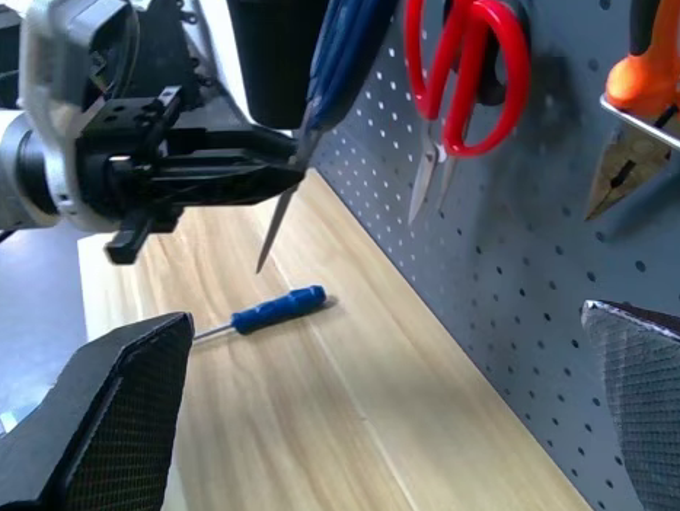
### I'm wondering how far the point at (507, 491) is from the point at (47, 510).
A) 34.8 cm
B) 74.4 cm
A)

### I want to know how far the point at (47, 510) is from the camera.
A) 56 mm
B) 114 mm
A)

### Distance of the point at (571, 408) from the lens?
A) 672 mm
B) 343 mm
B)

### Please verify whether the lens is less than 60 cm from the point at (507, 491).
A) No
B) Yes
B)

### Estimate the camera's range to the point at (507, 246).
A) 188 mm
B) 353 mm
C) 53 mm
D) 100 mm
B)

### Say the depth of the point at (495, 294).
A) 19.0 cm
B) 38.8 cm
B)

